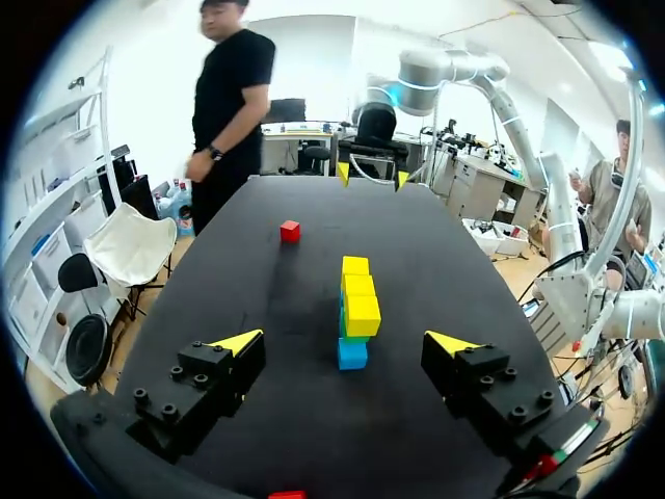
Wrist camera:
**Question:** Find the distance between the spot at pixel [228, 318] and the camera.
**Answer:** About 27.9cm.

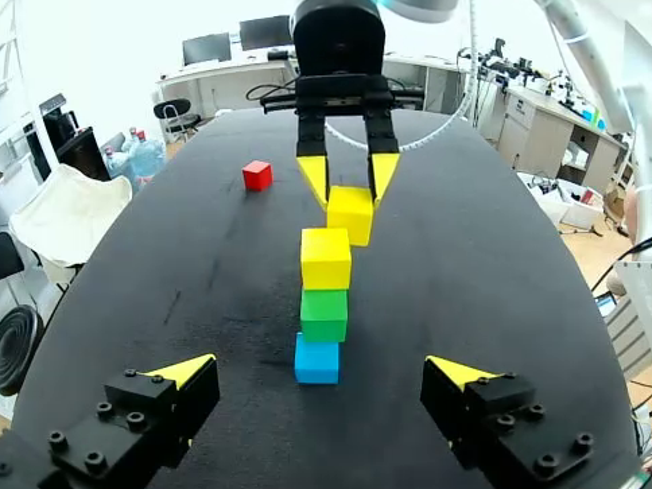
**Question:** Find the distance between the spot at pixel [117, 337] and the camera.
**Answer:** About 21.8cm.

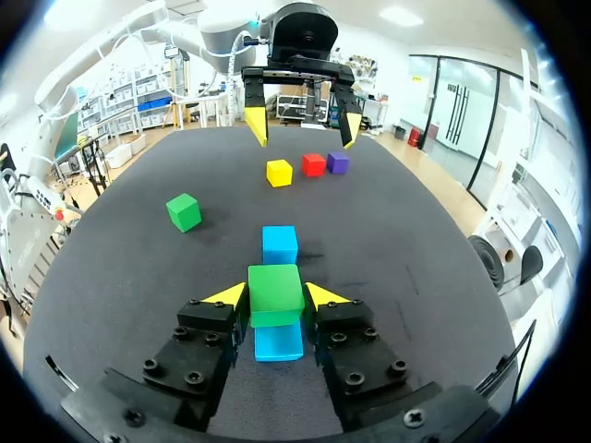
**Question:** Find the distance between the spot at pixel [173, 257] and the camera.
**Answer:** About 18.0cm.

